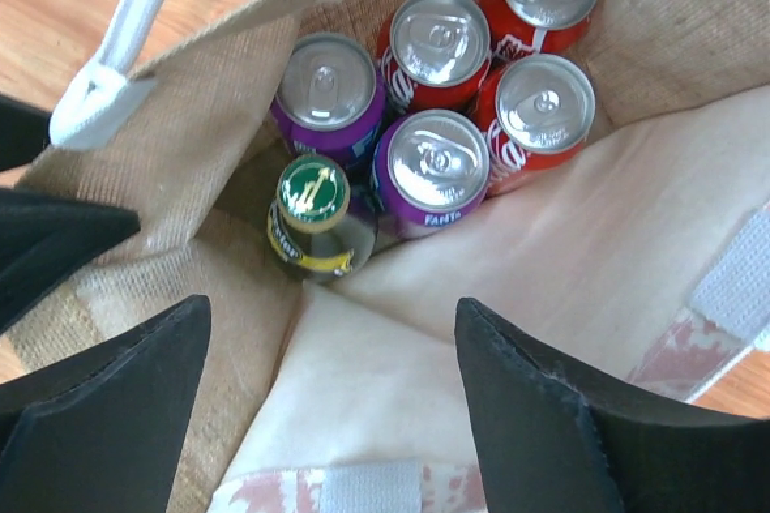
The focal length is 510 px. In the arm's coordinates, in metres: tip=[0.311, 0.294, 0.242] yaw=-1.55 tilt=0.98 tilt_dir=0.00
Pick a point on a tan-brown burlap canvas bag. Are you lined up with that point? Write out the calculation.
Tan-brown burlap canvas bag: pixel (332, 437)
Going straight down, the gripper lands at: (333, 306)
Offset right in the picture ≈ 0.000 m
Offset up in the picture ≈ -0.056 m
Picture right, in the arm's axes = (cos(yaw), sin(yaw)) = (cos(-1.55), sin(-1.55)) = (0.021, -1.000)
Picture up, in the arm's axes = (-sin(yaw), cos(yaw)) = (1.000, 0.021)
Move = offset right × picture right + offset up × picture up = 0.000 × (0.021, -1.000) + (-0.056) × (1.000, 0.021) = (-0.056, -0.001) m
Target = tip + move = (0.311, 0.294) + (-0.056, -0.001) = (0.255, 0.293) m
Distance to move = √((-0.056)² + (-0.001)²) = 0.056 m
Lined up (within 0.02 m)? 0.056 ≥ 0.02, so no
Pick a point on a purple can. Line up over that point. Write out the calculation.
Purple can: pixel (430, 172)
Going straight down, the gripper lands at: (333, 306)
Offset right in the picture ≈ 0.049 m
Offset up in the picture ≈ 0.069 m
Picture right, in the arm's axes = (cos(yaw), sin(yaw)) = (cos(-1.55), sin(-1.55)) = (0.021, -1.000)
Picture up, in the arm's axes = (-sin(yaw), cos(yaw)) = (1.000, 0.021)
Move = offset right × picture right + offset up × picture up = 0.049 × (0.021, -1.000) + 0.069 × (1.000, 0.021) = (0.070, -0.048) m
Target = tip + move = (0.311, 0.294) + (0.070, -0.048) = (0.381, 0.246) m
Distance to move = √(0.070² + (-0.048)²) = 0.085 m
Lined up before the move (within 0.02 m)? 0.085 ≥ 0.02, so no
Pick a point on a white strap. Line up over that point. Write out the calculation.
White strap: pixel (99, 101)
Going straight down, the gripper lands at: (333, 306)
Offset right in the picture ≈ -0.077 m
Offset up in the picture ≈ 0.068 m
Picture right, in the arm's axes = (cos(yaw), sin(yaw)) = (cos(-1.55), sin(-1.55)) = (0.021, -1.000)
Picture up, in the arm's axes = (-sin(yaw), cos(yaw)) = (1.000, 0.021)
Move = offset right × picture right + offset up × picture up = -0.077 × (0.021, -1.000) + 0.068 × (1.000, 0.021) = (0.066, 0.078) m
Target = tip + move = (0.311, 0.294) + (0.066, 0.078) = (0.377, 0.372) m
Distance to move = √(0.066² + 0.078²) = 0.102 m
Lined up before the move (within 0.02 m)? 0.102 ≥ 0.02, so no
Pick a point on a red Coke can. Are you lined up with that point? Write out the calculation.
Red Coke can: pixel (432, 45)
Going straight down, the gripper lands at: (333, 306)
Offset right in the picture ≈ 0.052 m
Offset up in the picture ≈ 0.138 m
Picture right, in the arm's axes = (cos(yaw), sin(yaw)) = (cos(-1.55), sin(-1.55)) = (0.021, -1.000)
Picture up, in the arm's axes = (-sin(yaw), cos(yaw)) = (1.000, 0.021)
Move = offset right × picture right + offset up × picture up = 0.052 × (0.021, -1.000) + 0.138 × (1.000, 0.021) = (0.139, -0.049) m
Target = tip + move = (0.311, 0.294) + (0.139, -0.049) = (0.450, 0.245) m
Distance to move = √(0.139² + (-0.049)²) = 0.147 m
Lined up (within 0.02 m)? 0.147 ≥ 0.02, so no
